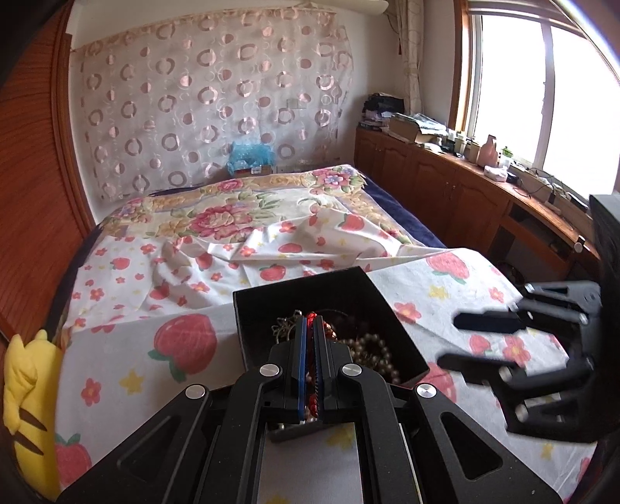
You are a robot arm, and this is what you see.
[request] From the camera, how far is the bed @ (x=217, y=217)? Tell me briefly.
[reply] It's roughly 95.5 cm from the lens.
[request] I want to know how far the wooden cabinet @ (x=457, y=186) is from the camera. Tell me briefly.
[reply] 116.1 cm or so.
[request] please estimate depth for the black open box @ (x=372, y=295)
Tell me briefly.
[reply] It's roughly 21.7 cm from the lens.
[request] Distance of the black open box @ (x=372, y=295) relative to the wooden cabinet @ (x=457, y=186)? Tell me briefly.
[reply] My estimate is 134.0 cm.
